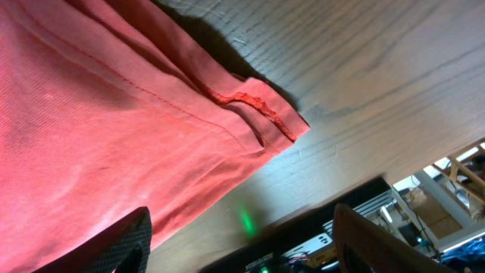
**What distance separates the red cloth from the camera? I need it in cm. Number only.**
13.2

